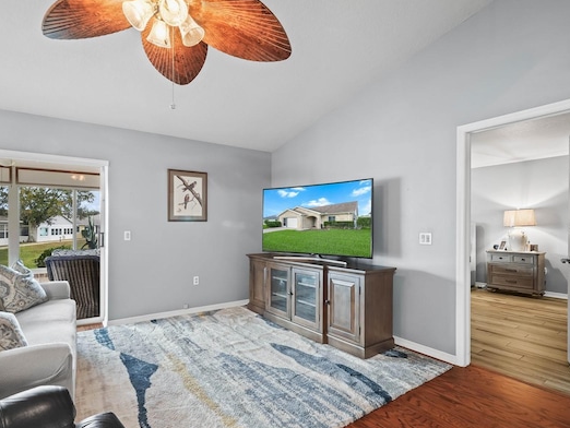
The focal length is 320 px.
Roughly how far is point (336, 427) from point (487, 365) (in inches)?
65.4

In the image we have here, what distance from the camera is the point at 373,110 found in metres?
3.45

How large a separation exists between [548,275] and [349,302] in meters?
4.48

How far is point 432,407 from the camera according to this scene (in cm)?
206

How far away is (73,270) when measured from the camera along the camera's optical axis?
3536 mm

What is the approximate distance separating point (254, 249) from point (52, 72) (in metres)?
3.07

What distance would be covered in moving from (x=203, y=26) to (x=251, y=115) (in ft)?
7.68

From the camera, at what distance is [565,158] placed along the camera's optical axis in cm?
544

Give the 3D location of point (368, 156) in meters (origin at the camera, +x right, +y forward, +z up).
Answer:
(0.87, 3.48, 0.60)

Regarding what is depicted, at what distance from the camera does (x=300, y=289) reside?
3.38m

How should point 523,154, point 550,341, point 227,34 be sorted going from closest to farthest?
point 227,34 → point 550,341 → point 523,154

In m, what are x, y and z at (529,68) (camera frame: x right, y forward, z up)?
(1.75, 2.50, 1.05)

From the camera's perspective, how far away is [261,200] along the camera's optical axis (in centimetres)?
465

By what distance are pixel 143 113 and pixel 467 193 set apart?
10.6ft

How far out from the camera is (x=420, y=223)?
3.03 meters

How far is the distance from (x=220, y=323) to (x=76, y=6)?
3107 mm

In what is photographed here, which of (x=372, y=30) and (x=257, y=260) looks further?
(x=257, y=260)

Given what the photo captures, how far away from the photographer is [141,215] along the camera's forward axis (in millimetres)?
3634

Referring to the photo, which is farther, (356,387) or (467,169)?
(467,169)

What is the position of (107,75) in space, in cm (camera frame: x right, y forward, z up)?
(-157, 272, 121)

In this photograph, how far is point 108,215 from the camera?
340 cm

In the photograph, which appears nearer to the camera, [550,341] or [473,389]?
[473,389]

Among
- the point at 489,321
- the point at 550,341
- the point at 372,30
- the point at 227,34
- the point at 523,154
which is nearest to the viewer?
the point at 227,34
